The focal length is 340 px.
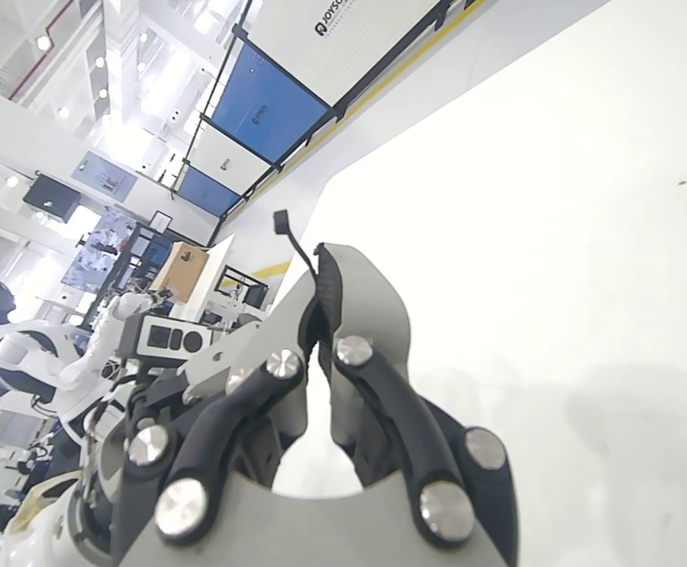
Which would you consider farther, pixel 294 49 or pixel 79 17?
pixel 79 17

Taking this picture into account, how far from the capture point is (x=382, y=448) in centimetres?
7.8

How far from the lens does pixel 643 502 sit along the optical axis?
16.1 centimetres

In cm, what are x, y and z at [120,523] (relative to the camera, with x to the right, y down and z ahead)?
(-4.0, 4.3, 6.3)

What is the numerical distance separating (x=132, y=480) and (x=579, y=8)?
189.4cm

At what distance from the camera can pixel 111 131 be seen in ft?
15.407

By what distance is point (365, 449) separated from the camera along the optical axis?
0.087m

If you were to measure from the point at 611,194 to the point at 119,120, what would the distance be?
6.045 m

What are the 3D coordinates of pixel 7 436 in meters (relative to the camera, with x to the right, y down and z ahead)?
(-3.541, 1.597, 3.682)

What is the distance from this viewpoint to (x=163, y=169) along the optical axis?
487.6cm

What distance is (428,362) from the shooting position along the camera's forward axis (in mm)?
299

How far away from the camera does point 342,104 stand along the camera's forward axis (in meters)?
2.802

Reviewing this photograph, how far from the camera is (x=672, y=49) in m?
0.229

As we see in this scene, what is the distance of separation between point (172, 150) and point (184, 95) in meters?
0.819

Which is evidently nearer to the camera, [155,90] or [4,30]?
[4,30]

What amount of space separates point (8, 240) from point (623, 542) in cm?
597.1

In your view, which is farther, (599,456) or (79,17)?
(79,17)

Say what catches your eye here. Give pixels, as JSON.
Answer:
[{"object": "thin black zip tie", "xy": [295, 243]}]
